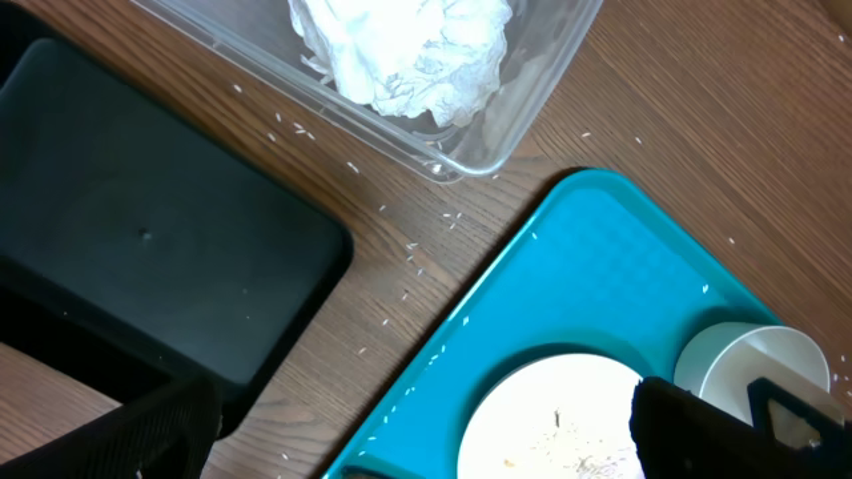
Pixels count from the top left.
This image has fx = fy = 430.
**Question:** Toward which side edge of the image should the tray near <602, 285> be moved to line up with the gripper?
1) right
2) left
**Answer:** 2) left

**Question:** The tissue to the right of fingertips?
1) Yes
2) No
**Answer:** 2) No

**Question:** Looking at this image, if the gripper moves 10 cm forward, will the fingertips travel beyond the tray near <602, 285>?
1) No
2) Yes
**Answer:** 1) No

